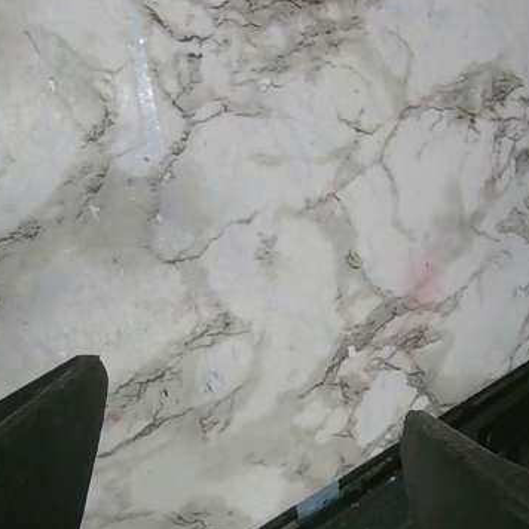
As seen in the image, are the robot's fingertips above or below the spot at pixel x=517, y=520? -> Above
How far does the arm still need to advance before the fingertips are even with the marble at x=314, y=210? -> 16.5 cm
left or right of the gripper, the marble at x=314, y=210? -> Right
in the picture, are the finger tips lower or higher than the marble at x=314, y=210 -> Lower
